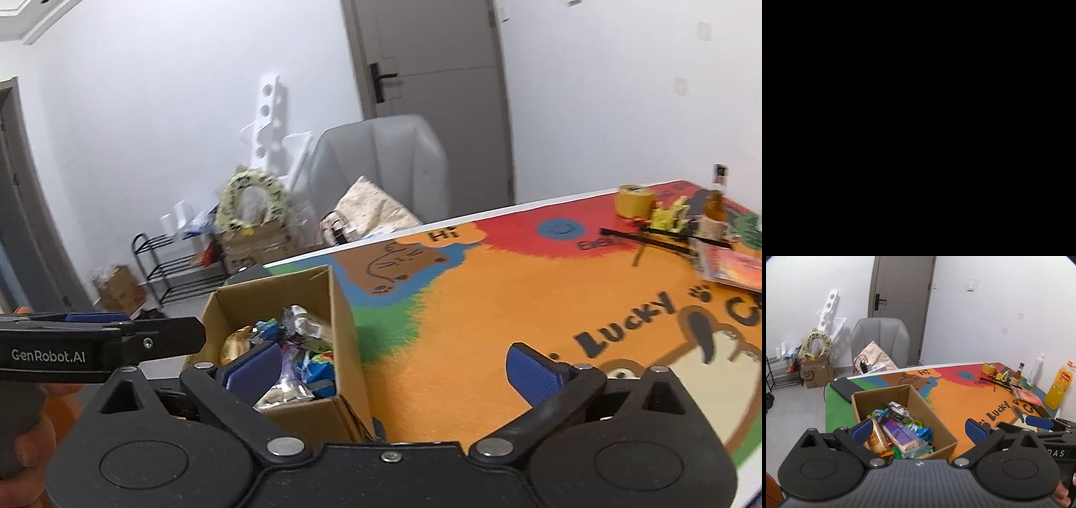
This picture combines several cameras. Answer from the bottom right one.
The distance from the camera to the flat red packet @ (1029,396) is 60.7 centimetres.
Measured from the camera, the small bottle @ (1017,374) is 68.1 centimetres away.
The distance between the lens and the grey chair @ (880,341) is 114.6 centimetres.
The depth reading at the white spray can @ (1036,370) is 72.2 centimetres.
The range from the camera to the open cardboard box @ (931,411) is 32.4 centimetres.
